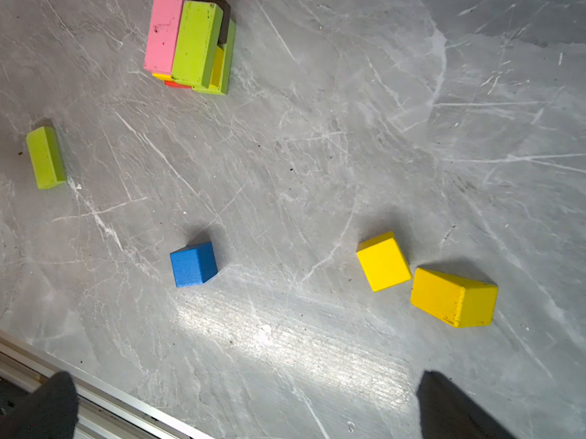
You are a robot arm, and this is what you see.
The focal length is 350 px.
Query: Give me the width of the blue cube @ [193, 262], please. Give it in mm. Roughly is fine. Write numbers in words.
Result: thirty-nine millimetres
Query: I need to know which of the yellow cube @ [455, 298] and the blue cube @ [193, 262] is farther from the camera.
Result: the blue cube
